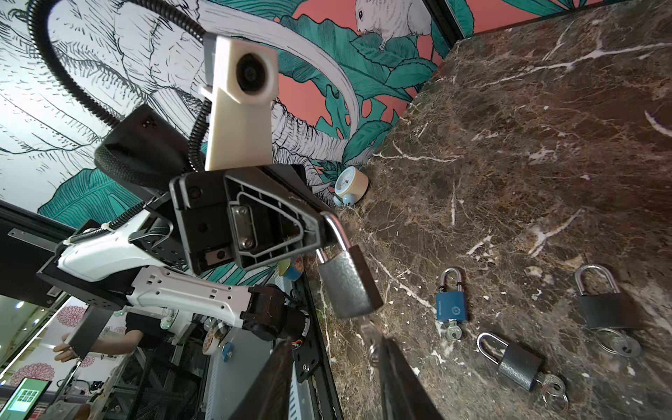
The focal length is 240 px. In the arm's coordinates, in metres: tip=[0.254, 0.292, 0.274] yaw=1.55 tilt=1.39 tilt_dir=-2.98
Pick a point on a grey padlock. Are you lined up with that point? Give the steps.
Grey padlock: pixel (349, 287)
Spot straight below the gripper: below the image
Offset right in the image: about 0.010 m
Offset up in the image: about 0.024 m
Image right, in the arm's axes = (cos(yaw), sin(yaw)) = (cos(1.55), sin(1.55)) = (0.021, 1.000)
Image up, in the arm's axes = (-sin(yaw), cos(yaw)) = (-1.000, 0.021)
Move = offset right * image right + offset up * image up = 0.010 * (0.021, 1.000) + 0.024 * (-1.000, 0.021) = (-0.024, 0.011) m
Goal = tip + move = (0.254, 0.292) + (-0.024, 0.011) = (0.230, 0.303) m
Length of the move = sqrt((-0.024)^2 + 0.011^2) = 0.026 m
Lined up (within 0.02 m)? 0.026 >= 0.02, so no
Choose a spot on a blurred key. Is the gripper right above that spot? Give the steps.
Blurred key: pixel (369, 336)
Spot straight below the gripper: below the image
Offset right in the image: about -0.170 m
Offset up in the image: about 0.138 m
Image right, in the arm's axes = (cos(yaw), sin(yaw)) = (cos(1.55), sin(1.55)) = (0.021, 1.000)
Image up, in the arm's axes = (-sin(yaw), cos(yaw)) = (-1.000, 0.021)
Move = offset right * image right + offset up * image up = -0.170 * (0.021, 1.000) + 0.138 * (-1.000, 0.021) = (-0.142, -0.167) m
Goal = tip + move = (0.254, 0.292) + (-0.142, -0.167) = (0.112, 0.125) m
Length of the move = sqrt((-0.142)^2 + (-0.167)^2) = 0.219 m
Lined up (within 0.02 m)? 0.219 >= 0.02, so no
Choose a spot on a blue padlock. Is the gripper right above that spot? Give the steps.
Blue padlock: pixel (450, 305)
Spot straight below the gripper: below the image
Offset right in the image: about -0.019 m
Offset up in the image: about 0.124 m
Image right, in the arm's axes = (cos(yaw), sin(yaw)) = (cos(1.55), sin(1.55)) = (0.021, 1.000)
Image up, in the arm's axes = (-sin(yaw), cos(yaw)) = (-1.000, 0.021)
Move = offset right * image right + offset up * image up = -0.019 * (0.021, 1.000) + 0.124 * (-1.000, 0.021) = (-0.124, -0.016) m
Goal = tip + move = (0.254, 0.292) + (-0.124, -0.016) = (0.130, 0.276) m
Length of the move = sqrt((-0.124)^2 + (-0.016)^2) = 0.125 m
Lined up (within 0.02 m)? 0.125 >= 0.02, so no
